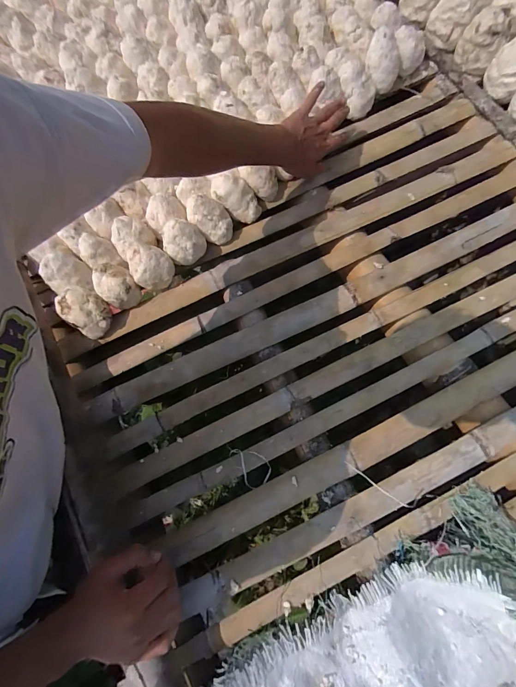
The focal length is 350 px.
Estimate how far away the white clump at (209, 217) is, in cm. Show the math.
Edge pixels: (190, 197), (230, 240)
Real span ≈ 10.5 cm
Span in pixels = √((230 − 190)² + (240 − 197)²) = 59 px
Distance from the camera = focal length × real span ÷ span in pixels = 350 × 10.5 ÷ 59 = 62.3 cm
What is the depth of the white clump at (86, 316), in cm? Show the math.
Edge pixels: (57, 295), (107, 331)
Real span ≈ 10.3 cm
Span in pixels = √((107 − 57)² + (331 − 295)²) = 62 px
Distance from the camera = focal length × real span ÷ span in pixels = 350 × 10.3 ÷ 62 = 58.1 cm
